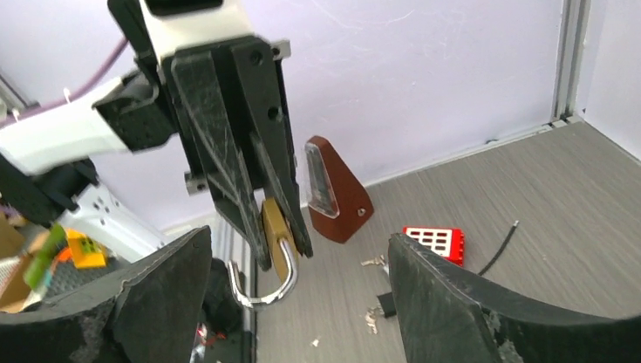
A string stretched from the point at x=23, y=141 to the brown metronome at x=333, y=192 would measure 0.453m.
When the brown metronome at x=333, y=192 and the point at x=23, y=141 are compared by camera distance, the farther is the brown metronome at x=333, y=192.
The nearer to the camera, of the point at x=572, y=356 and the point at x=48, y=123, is the point at x=572, y=356.
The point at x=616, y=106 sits 0.707m from the camera.
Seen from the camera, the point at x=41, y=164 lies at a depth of 0.407m.
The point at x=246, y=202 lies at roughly 0.202m from the camera.
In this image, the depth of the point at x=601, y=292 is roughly 0.526m.
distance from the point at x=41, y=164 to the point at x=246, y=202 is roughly 0.343m
